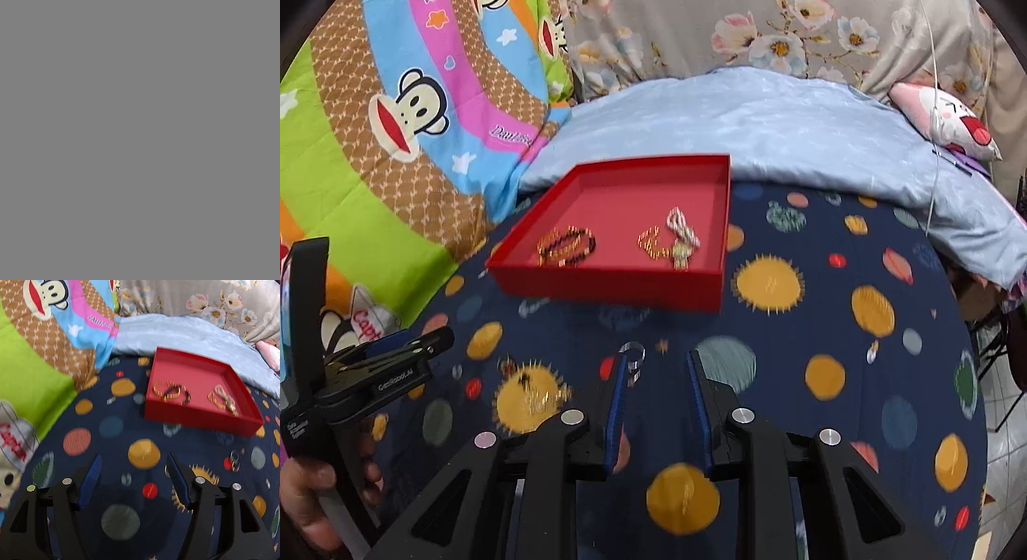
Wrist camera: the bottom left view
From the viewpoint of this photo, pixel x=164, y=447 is 0.196 m away.
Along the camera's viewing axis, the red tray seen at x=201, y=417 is 0.198 m out.
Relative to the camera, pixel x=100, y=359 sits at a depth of 0.351 m.
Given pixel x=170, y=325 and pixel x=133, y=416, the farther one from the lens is pixel x=170, y=325.
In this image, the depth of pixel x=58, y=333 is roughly 0.243 m.
